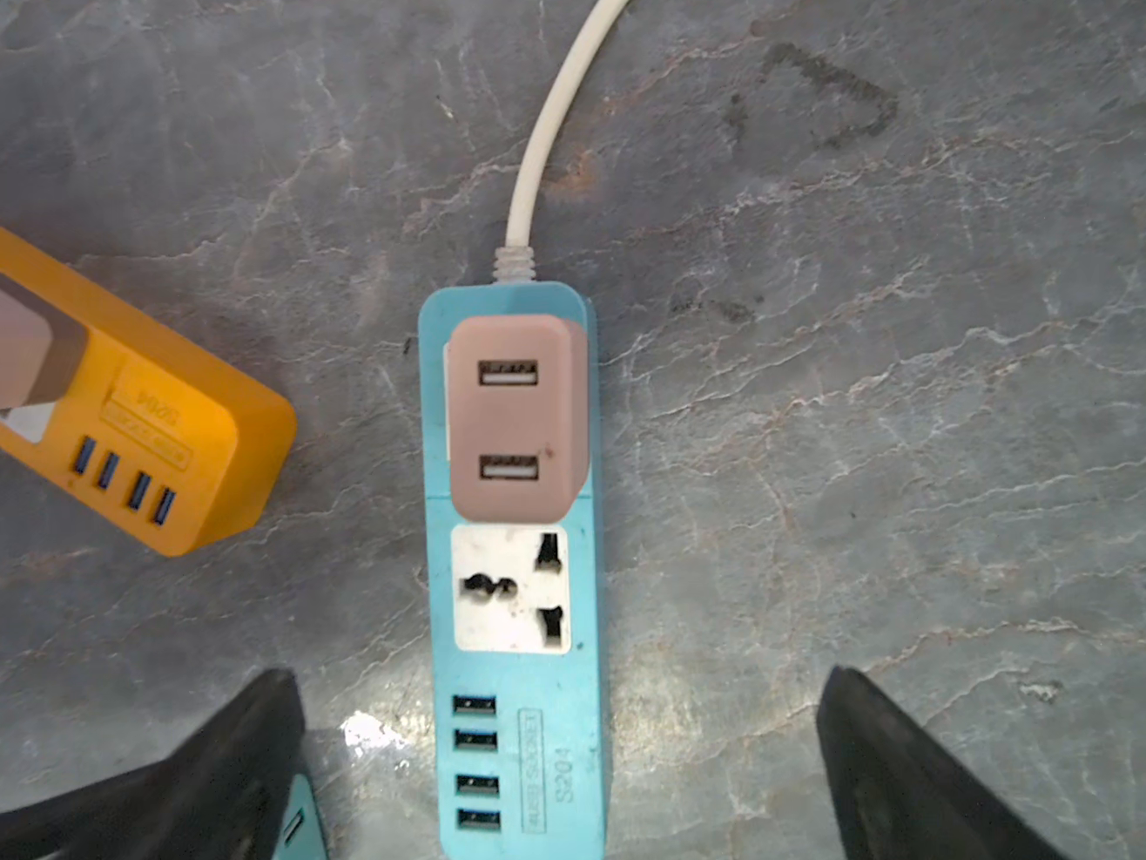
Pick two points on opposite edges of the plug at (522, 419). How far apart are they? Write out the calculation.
Actual span ≈ 2.9 cm
Opposite edges: (447, 421), (588, 418)
Span in the image = sqrt((588 - 447)^2 + (421 - 418)^2) = 141 px
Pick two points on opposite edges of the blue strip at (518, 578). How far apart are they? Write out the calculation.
Actual span ≈ 4.8 cm
Opposite edges: (429, 582), (596, 575)
Span in the image = sqrt((596 - 429)^2 + (582 - 575)^2) = 167 px
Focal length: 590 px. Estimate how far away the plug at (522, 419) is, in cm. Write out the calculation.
Distance from the camera = focal length * actual span / span in the image = 590 * 2.9 / 141 = 12.1 cm
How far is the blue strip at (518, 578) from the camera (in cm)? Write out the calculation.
Distance from the camera = focal length * actual span / span in the image = 590 * 4.8 / 167 = 17.0 cm
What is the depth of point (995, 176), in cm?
17.4
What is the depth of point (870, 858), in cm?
8.7
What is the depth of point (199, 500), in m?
0.18
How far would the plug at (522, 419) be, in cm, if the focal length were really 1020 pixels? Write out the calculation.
Distance from the camera = focal length * actual span / span in the image = 1020 * 2.9 / 141 = 21.0 cm
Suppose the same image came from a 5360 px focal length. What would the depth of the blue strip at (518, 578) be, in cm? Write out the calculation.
Distance from the camera = focal length * actual span / span in the image = 5360 * 4.8 / 167 = 154.1 cm
